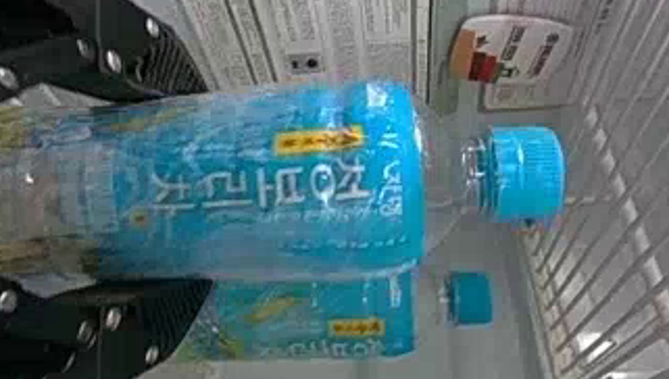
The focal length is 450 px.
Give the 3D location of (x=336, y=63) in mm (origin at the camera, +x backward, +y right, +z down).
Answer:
(-292, 2, -81)

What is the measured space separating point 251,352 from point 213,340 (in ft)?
0.072

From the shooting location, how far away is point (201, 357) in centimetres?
26.5

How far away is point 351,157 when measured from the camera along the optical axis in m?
0.123

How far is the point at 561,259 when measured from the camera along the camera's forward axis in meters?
0.335

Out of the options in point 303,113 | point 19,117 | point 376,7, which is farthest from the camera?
point 376,7

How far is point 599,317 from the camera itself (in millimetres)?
298

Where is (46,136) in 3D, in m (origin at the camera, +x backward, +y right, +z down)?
(-0.146, -0.090, -0.017)

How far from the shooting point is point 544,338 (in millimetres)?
373

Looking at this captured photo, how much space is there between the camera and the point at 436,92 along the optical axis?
1.008ft

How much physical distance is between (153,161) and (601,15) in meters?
0.252

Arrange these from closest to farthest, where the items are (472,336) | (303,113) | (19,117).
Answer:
(303,113) → (19,117) → (472,336)

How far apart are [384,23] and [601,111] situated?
139mm

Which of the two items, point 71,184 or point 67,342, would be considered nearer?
point 67,342

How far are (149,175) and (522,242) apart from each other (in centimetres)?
37.5

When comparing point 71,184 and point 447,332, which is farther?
point 447,332

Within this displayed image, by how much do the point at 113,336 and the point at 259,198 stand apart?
52 mm

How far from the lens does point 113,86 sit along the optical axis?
140 mm

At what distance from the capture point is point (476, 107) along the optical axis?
317 mm

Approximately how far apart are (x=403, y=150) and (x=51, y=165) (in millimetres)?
104

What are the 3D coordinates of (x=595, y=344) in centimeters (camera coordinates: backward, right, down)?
(-28.0, 16.7, 10.0)

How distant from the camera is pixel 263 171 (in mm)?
126

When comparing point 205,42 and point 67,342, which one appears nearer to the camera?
point 67,342
